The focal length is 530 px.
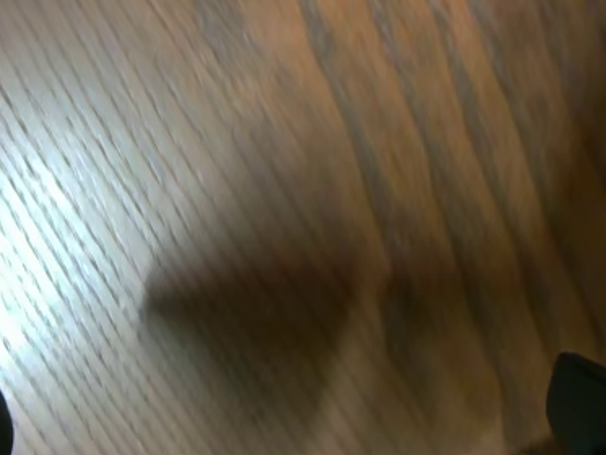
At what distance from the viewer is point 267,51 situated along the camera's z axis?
0.383ft

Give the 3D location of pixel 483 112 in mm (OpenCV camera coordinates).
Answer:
(40, -26, 122)

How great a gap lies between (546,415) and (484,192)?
2.03 inches

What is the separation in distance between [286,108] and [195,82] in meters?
0.021

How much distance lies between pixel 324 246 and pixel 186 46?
55 mm

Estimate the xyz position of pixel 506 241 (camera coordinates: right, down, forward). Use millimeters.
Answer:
(47, 3, 127)

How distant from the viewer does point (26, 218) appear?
0.395ft

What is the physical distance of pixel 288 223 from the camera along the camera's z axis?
0.406 ft

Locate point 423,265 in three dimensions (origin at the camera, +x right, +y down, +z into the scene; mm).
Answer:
(28, 9, 127)

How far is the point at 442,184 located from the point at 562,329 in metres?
0.047

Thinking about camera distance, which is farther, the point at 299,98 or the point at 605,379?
the point at 299,98

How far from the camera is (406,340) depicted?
130 millimetres

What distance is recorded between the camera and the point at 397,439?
0.134 m

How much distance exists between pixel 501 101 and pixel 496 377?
0.066 meters

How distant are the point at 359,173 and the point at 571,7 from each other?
0.191 feet

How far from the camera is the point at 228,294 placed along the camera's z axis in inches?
4.95

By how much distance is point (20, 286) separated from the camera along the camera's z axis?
4.84 inches

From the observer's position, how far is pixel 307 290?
12.7 cm

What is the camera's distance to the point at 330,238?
0.125 meters

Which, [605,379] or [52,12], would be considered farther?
[52,12]

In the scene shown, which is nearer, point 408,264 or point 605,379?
point 605,379
